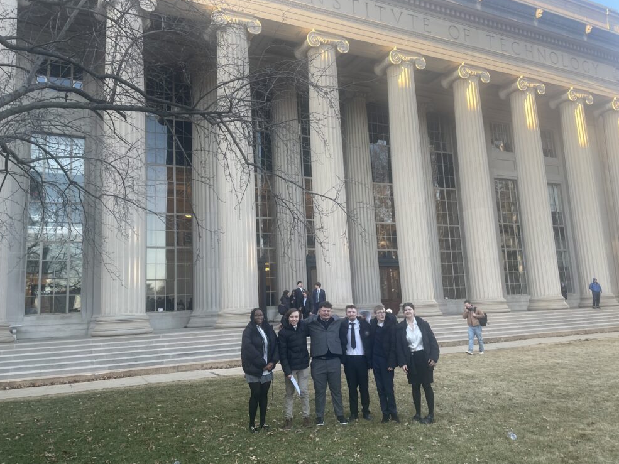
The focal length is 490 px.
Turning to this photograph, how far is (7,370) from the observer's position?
1218 centimetres

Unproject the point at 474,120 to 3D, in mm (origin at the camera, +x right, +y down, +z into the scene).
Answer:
(7852, -5288, 23482)

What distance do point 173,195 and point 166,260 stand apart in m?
2.93

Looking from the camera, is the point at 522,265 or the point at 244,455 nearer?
the point at 244,455

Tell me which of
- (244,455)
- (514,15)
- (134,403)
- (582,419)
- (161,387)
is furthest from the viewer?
(514,15)

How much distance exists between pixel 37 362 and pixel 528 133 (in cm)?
2356

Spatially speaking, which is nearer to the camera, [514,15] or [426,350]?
[426,350]

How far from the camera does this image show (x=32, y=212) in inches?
741

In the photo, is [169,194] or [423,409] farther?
[169,194]

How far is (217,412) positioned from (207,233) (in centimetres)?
1332

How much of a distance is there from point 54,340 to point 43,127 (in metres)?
9.43

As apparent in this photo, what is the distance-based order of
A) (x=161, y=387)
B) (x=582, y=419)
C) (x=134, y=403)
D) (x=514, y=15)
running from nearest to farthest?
(x=582, y=419)
(x=134, y=403)
(x=161, y=387)
(x=514, y=15)

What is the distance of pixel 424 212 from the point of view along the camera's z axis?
21.1 m

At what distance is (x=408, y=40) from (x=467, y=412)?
61.6 feet

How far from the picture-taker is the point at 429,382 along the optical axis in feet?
23.9

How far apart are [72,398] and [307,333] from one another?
547 cm

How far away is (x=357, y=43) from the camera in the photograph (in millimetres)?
21416

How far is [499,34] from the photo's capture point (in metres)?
25.1

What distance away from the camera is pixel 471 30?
24.4 m

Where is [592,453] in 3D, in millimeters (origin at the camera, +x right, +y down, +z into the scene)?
(3286, 2566, 5751)

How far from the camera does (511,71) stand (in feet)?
82.0

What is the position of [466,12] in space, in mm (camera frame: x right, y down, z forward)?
(7648, -10686, 24063)

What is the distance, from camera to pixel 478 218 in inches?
890
